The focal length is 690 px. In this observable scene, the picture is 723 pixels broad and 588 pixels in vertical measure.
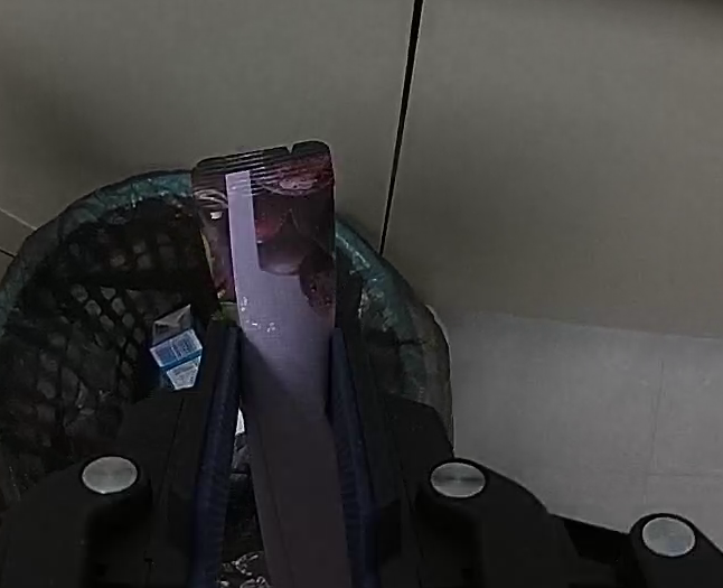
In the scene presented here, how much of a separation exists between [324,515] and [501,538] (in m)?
0.060

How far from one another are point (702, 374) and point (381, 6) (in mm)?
828

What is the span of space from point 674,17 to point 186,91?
214 mm

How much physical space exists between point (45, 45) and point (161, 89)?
0.194ft

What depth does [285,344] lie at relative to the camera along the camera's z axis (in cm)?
12.5

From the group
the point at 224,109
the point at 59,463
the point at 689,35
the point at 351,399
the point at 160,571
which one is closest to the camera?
the point at 160,571

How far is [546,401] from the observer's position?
85.8 cm

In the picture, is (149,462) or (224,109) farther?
(224,109)

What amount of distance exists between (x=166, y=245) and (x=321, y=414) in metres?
0.372

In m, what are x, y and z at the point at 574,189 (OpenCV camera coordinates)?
(0.111, -0.051, 0.344)

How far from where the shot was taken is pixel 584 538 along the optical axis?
79 mm

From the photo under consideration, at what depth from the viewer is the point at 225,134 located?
1.156 feet

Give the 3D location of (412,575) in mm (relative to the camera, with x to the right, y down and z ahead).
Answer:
(6, 31, 73)

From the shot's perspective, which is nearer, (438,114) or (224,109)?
(438,114)

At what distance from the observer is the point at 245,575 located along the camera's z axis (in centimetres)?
38.0

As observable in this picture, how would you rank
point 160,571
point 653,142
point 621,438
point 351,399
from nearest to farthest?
point 160,571
point 351,399
point 653,142
point 621,438

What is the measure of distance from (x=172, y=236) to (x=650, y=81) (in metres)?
0.336

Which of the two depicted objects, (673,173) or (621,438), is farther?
(621,438)

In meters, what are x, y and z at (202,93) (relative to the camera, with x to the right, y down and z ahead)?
(-0.073, -0.091, 0.301)

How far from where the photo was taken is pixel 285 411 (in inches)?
4.92

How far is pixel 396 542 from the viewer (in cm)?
7.6

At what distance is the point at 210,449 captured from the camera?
0.092 metres

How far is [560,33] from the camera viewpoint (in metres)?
0.203
